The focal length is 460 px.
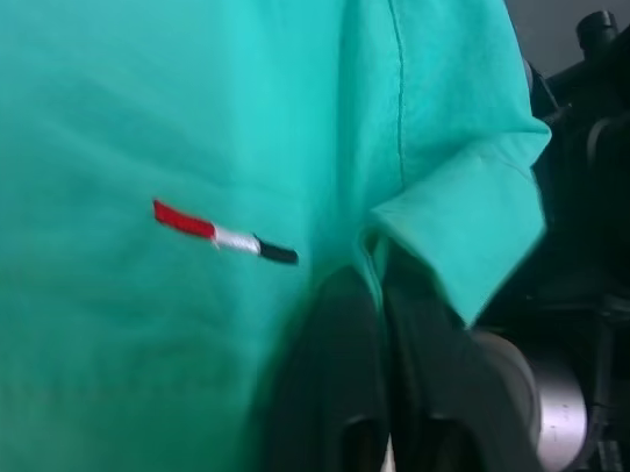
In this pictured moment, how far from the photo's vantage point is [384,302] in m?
0.078

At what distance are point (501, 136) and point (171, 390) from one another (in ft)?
0.301

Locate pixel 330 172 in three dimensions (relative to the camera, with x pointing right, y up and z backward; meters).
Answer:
(0.004, 0.015, -0.106)

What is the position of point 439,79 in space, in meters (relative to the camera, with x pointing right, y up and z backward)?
(0.032, 0.040, -0.115)

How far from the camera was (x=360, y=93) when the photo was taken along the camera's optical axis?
0.109 metres

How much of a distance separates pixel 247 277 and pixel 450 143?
0.060 m

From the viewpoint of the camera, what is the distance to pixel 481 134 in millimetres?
112

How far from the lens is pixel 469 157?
10.6 centimetres

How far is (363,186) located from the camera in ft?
0.347

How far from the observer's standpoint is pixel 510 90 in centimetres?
11.1

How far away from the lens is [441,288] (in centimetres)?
8.6

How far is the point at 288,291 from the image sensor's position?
0.089 meters

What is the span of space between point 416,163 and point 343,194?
0.020 metres

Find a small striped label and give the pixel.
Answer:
[223,234]
